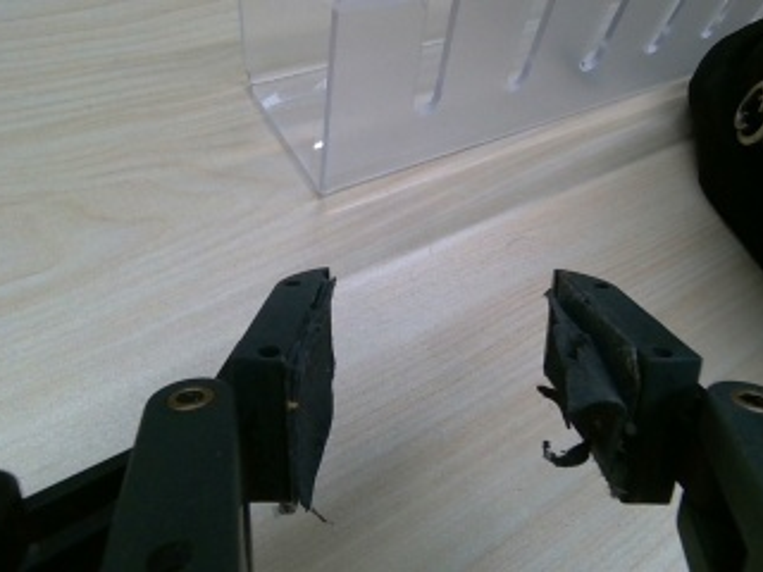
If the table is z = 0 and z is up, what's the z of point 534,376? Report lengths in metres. Its height is 0.000 meters.
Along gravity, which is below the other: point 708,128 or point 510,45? Point 708,128 is lower.
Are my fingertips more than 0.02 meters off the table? yes
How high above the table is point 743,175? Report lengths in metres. It's 0.018 meters up.
